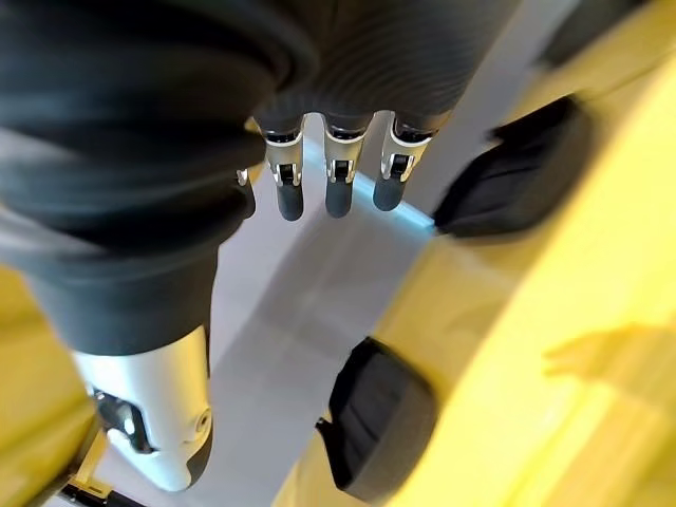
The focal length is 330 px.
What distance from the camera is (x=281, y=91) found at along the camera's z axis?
0.230 feet

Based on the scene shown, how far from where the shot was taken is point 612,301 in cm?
19.5

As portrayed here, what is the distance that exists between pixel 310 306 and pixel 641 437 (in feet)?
2.088

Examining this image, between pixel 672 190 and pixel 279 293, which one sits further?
pixel 279 293

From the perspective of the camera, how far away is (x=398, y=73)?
3.16 inches

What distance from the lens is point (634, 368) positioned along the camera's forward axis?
0.171 meters

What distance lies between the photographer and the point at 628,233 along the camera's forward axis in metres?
0.205

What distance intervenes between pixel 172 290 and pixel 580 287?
0.813 ft

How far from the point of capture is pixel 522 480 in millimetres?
195

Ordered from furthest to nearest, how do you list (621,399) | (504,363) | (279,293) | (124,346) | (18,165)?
(279,293)
(504,363)
(621,399)
(124,346)
(18,165)

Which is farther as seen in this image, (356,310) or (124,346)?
(356,310)

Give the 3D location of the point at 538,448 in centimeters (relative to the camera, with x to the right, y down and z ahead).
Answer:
(12.6, 10.5, 19.5)

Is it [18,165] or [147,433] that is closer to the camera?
[18,165]

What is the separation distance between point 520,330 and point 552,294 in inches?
1.32

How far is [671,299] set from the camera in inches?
6.65

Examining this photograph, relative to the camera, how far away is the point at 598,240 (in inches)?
8.79

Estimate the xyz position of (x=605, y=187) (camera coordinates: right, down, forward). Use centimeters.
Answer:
(20.3, -5.9, 23.9)

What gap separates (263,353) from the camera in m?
0.773

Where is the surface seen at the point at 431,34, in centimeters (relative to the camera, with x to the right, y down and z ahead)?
(2.3, -5.0, 7.0)

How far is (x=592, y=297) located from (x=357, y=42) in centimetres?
22.1

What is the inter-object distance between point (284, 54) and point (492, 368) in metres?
0.260

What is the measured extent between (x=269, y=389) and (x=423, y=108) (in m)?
0.772

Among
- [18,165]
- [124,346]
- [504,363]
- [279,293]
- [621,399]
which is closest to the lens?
[18,165]
